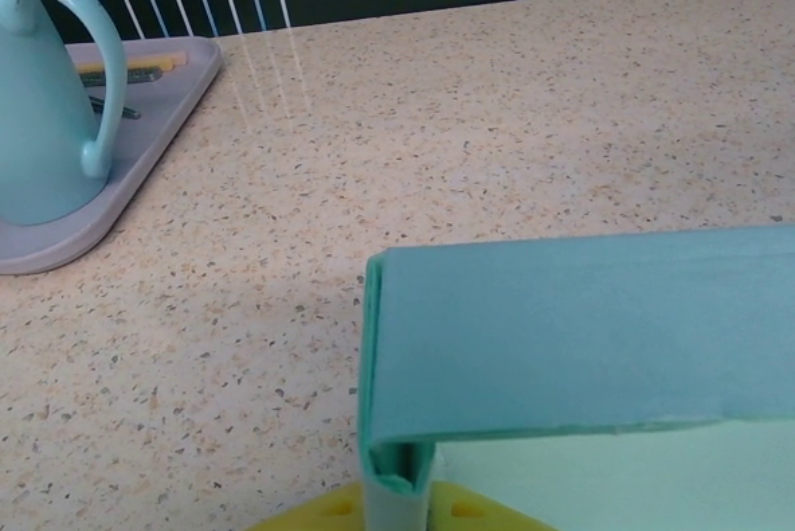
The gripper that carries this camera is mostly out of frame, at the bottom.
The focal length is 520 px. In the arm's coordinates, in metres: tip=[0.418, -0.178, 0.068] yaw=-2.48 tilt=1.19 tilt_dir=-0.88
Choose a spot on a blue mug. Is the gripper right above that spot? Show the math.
Blue mug: pixel (39, 151)
Going straight down, the gripper lands at: (403, 514)
Offset right in the picture: about -0.161 m
Offset up in the picture: about 0.169 m
Picture right, in the arm's axes = (cos(yaw), sin(yaw)) = (cos(-2.48), sin(-2.48)) = (-0.789, -0.614)
Picture up, in the arm's axes = (-sin(yaw), cos(yaw)) = (0.614, -0.789)
Move = offset right * picture right + offset up * picture up = -0.161 * (-0.789, -0.614) + 0.169 * (0.614, -0.789) = (0.231, -0.034) m
Target = tip + move = (0.418, -0.178) + (0.231, -0.034) = (0.649, -0.212) m
Distance to move = sqrt(0.231^2 + (-0.034)^2) = 0.233 m
Lined up (within 0.02 m)? 0.233 >= 0.02, so no
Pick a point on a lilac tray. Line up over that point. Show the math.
Lilac tray: pixel (0, 249)
Going straight down, the gripper lands at: (403, 514)
Offset right in the picture: about -0.194 m
Offset up in the picture: about 0.148 m
Picture right, in the arm's axes = (cos(yaw), sin(yaw)) = (cos(-2.48), sin(-2.48)) = (-0.789, -0.614)
Picture up, in the arm's axes = (-sin(yaw), cos(yaw)) = (0.614, -0.789)
Move = offset right * picture right + offset up * picture up = -0.194 * (-0.789, -0.614) + 0.148 * (0.614, -0.789) = (0.244, 0.002) m
Target = tip + move = (0.418, -0.178) + (0.244, 0.002) = (0.662, -0.176) m
Distance to move = sqrt(0.244^2 + 0.002^2) = 0.244 m
Lined up before moving (within 0.02 m)? 0.244 >= 0.02, so no
